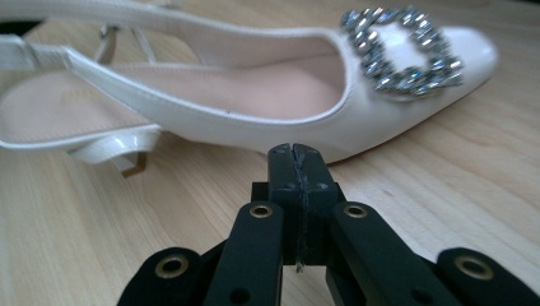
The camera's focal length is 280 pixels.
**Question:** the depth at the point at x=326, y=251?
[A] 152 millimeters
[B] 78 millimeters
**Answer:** B

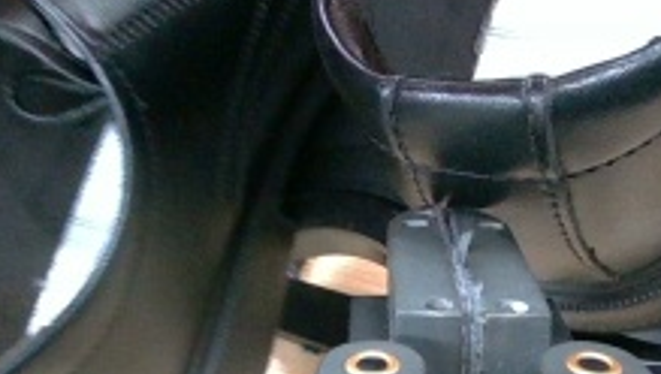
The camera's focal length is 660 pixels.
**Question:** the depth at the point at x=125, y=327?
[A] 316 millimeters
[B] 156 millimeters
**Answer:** B

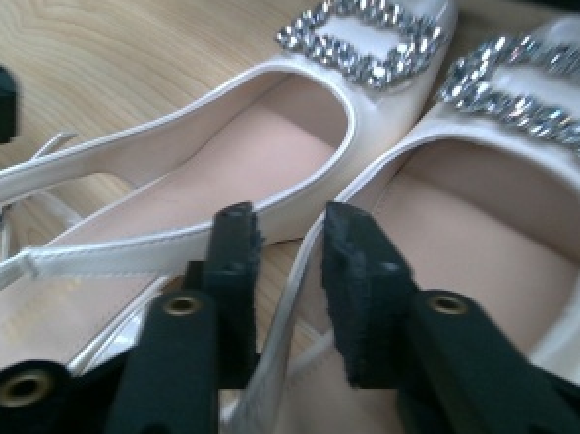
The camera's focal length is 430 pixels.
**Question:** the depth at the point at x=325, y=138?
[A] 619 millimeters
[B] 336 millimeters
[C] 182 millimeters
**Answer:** C

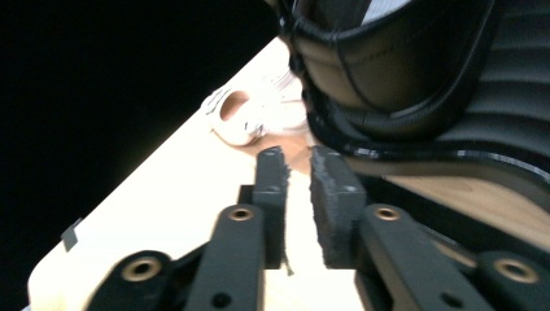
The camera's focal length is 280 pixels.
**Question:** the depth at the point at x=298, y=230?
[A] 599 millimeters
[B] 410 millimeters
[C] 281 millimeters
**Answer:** C

